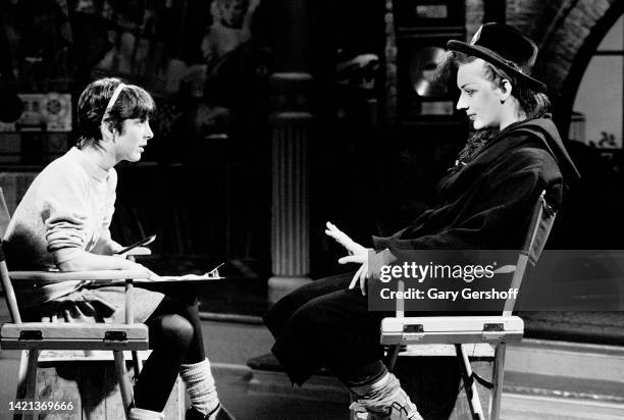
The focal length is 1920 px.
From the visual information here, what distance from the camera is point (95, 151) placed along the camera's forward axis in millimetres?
6738

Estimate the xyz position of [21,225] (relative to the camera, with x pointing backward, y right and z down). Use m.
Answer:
(-6.54, -0.99, 0.05)

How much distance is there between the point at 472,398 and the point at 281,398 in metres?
3.42

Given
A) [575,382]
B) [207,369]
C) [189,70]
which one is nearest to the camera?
[207,369]

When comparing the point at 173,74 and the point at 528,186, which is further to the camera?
the point at 173,74

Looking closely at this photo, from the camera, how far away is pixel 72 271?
6184 mm

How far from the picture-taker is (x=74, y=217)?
249 inches

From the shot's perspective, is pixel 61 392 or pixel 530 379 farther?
pixel 530 379

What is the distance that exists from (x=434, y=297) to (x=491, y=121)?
2.11ft

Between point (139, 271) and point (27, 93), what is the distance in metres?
10.1

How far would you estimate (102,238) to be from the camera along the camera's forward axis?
287 inches

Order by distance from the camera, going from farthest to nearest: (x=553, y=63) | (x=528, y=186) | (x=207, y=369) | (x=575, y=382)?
(x=553, y=63), (x=575, y=382), (x=207, y=369), (x=528, y=186)

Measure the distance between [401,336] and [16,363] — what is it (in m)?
5.28

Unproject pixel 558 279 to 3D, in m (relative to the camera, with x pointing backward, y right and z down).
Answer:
(-14.34, 1.84, 0.52)

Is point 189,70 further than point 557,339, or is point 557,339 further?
point 189,70

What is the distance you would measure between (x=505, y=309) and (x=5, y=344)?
1.59 metres

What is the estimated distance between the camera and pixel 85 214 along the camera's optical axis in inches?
253

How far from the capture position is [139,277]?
237 inches

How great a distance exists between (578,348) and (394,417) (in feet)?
15.0

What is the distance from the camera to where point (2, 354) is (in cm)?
1130

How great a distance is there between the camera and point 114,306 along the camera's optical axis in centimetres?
675

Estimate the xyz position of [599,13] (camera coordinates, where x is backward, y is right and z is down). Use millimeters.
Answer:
(-12664, 1894, -1295)

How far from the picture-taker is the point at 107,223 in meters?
7.30
